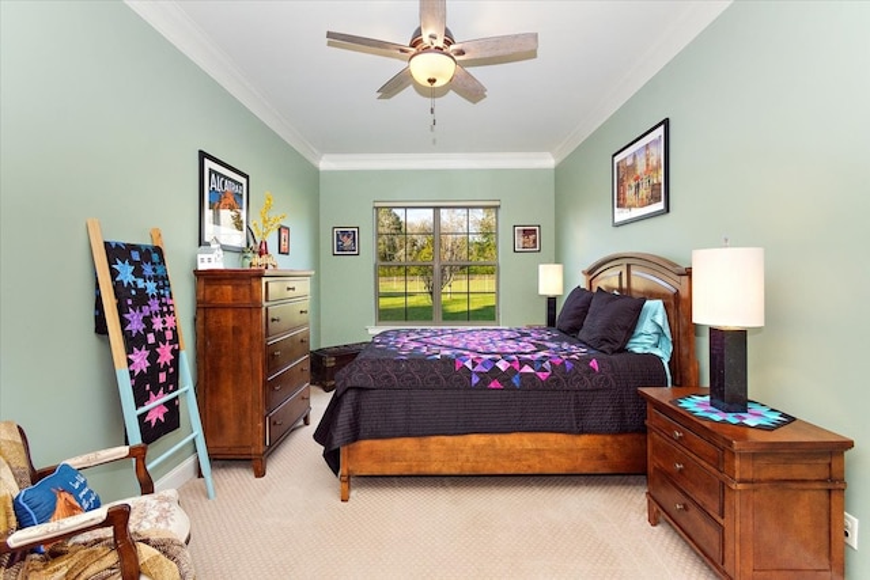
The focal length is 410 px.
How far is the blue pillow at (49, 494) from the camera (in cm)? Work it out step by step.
Edge pixels: (16, 519), (99, 496)
Real size: about 27.5 cm
Apparent size = sqrt((99 - 16)^2 + (519 - 496)^2) = 86 px
Depth = focal length * real size / apparent size = 410 * 27.5 / 86 = 131.1 cm
